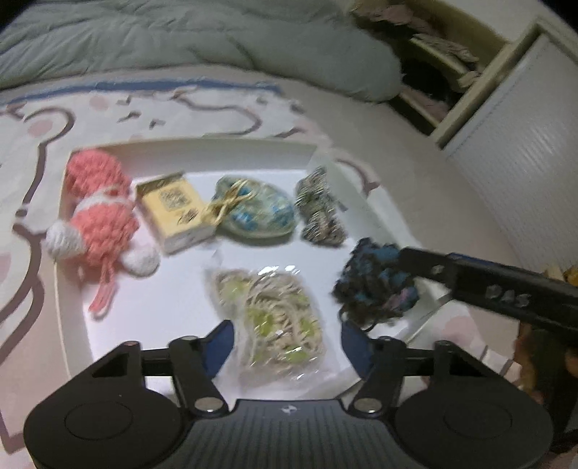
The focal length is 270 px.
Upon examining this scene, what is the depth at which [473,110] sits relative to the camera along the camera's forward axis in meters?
0.728

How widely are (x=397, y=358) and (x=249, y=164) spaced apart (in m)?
0.296

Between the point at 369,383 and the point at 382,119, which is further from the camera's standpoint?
the point at 382,119

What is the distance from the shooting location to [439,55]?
2.320 feet

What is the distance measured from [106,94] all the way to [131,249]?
1.020 feet

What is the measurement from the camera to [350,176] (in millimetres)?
389

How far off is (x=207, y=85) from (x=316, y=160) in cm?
29.6

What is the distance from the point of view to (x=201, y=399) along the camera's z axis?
0.204 feet

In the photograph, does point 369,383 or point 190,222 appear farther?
point 190,222

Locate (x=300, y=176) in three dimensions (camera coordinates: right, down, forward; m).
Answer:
(0.016, -0.123, 0.366)

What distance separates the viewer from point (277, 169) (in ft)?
1.146

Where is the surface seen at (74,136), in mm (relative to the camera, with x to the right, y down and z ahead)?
(-274, -163, 233)

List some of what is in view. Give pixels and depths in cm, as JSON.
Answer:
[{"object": "white tray", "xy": [202, 151], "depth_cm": 27.1}]

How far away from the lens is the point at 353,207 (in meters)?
0.330

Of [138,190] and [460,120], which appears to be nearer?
[138,190]

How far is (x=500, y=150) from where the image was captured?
71.0cm

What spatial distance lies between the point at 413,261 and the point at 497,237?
858 millimetres

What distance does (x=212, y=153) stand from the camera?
0.280 m
